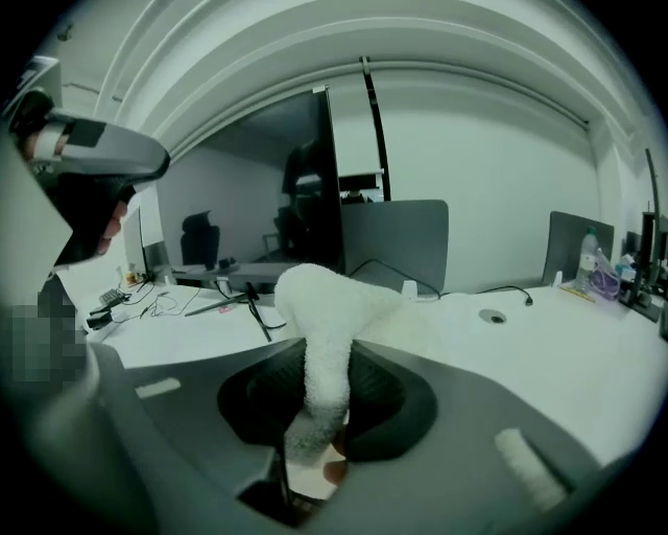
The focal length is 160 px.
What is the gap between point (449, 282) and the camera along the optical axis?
48.5 centimetres

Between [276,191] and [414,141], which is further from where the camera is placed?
[414,141]

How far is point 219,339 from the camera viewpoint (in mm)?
251

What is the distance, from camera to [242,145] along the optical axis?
218 millimetres

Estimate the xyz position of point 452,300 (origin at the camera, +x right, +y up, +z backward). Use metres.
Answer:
(0.276, -0.089, -0.311)

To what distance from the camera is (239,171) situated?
0.767 feet

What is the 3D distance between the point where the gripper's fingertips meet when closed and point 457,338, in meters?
0.243

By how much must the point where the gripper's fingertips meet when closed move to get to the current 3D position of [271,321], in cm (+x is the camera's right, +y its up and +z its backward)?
(-12.8, -7.5, -20.7)

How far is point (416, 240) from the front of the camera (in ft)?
0.986

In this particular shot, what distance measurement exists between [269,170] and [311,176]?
75 millimetres

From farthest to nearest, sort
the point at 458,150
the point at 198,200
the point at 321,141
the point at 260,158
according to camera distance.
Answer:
1. the point at 458,150
2. the point at 198,200
3. the point at 260,158
4. the point at 321,141

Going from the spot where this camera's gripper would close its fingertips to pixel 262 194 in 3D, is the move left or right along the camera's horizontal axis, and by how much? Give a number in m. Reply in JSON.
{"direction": "left", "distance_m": 0.113}

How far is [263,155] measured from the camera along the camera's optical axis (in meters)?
0.217

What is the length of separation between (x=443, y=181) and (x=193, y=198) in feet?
2.348

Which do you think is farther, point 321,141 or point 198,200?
point 198,200

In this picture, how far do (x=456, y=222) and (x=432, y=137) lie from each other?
30.8 centimetres

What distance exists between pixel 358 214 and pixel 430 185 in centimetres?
34.2

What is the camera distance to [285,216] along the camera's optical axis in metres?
0.241

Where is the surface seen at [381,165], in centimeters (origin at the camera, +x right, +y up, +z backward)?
(16.3, 33.4, -48.1)

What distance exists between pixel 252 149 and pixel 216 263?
25.2 centimetres

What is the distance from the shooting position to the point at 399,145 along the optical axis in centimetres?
44.4

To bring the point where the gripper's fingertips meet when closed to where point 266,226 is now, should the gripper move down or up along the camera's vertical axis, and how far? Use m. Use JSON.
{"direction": "up", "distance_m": 0.115}

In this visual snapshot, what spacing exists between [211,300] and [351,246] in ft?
1.522

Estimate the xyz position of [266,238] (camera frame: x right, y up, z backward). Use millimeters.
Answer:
(-119, 41, -261)

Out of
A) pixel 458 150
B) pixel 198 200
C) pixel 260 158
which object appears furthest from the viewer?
pixel 458 150

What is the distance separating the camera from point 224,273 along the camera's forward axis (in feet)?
1.024

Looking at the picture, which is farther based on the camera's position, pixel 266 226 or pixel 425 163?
pixel 425 163
